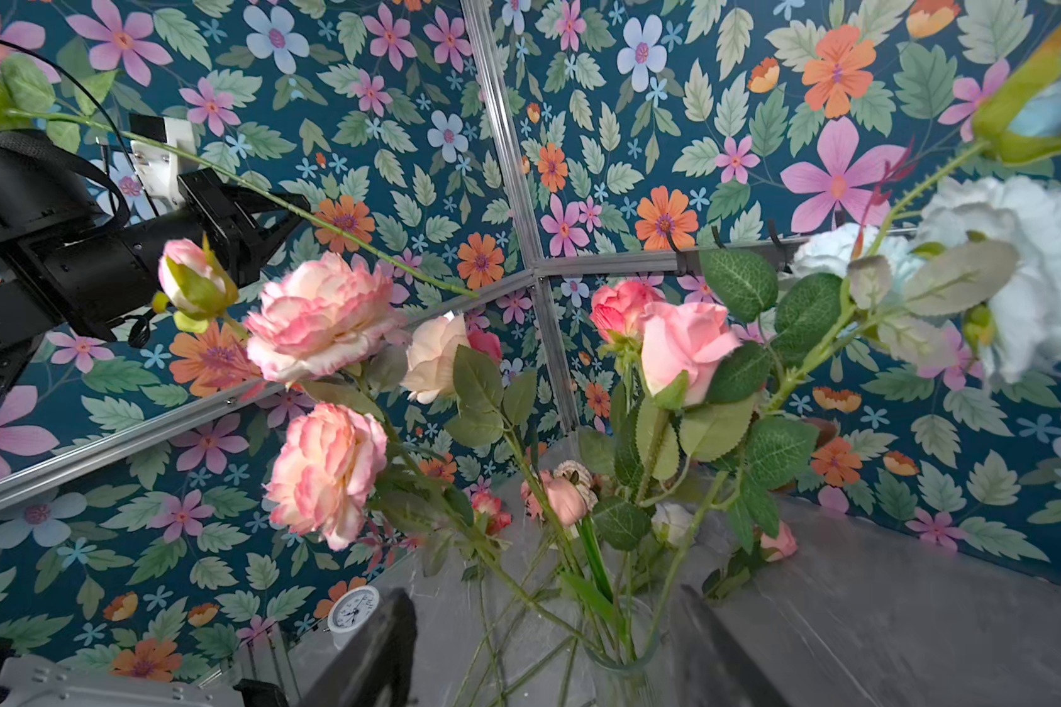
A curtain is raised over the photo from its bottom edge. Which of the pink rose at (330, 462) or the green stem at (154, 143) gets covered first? the pink rose
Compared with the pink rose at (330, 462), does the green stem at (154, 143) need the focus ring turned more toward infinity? yes
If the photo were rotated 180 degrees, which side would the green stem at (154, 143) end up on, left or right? right
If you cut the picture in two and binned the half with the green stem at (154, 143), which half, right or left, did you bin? left
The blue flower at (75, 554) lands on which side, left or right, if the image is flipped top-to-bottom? left
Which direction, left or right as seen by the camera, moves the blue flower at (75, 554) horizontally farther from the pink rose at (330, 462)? left
